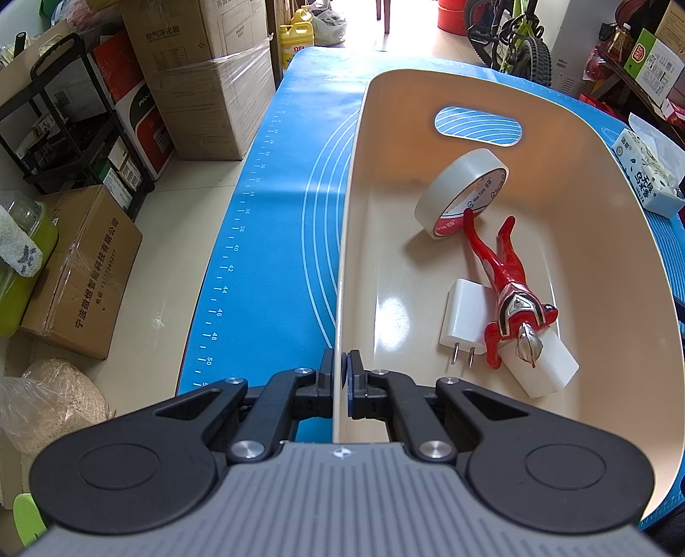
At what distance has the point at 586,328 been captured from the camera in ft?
0.660

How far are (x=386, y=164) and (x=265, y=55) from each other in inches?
36.75

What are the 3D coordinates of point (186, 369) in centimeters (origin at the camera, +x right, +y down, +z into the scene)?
(-11.7, 6.6, 21.2)

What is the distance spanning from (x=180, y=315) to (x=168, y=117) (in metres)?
0.585

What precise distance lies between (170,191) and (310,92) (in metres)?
0.708

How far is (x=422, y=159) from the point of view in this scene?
0.260 metres

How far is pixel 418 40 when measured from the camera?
4.605ft

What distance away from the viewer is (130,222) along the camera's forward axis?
71.6 centimetres

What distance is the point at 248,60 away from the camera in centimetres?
75.1

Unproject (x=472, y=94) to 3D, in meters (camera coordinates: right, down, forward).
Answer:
(0.100, -0.145, 0.204)

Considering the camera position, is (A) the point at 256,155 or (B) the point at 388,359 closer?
(B) the point at 388,359

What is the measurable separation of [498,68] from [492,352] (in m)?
0.987

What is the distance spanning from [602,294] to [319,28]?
162.7cm

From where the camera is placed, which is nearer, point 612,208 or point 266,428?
point 266,428

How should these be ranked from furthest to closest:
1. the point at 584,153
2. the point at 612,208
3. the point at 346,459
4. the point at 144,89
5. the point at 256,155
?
the point at 144,89, the point at 256,155, the point at 584,153, the point at 612,208, the point at 346,459

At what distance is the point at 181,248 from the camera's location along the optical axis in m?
0.774

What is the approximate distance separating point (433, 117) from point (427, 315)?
6.15 inches

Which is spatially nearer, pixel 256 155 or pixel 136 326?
pixel 256 155

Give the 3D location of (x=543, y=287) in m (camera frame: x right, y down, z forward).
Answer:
(0.175, 0.006, 0.242)

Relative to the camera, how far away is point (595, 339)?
0.188 m

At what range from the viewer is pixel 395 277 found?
0.245 m

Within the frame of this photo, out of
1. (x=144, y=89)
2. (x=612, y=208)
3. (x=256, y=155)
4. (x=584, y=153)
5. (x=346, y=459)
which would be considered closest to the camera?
(x=346, y=459)

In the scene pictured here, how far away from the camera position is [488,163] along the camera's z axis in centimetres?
19.7
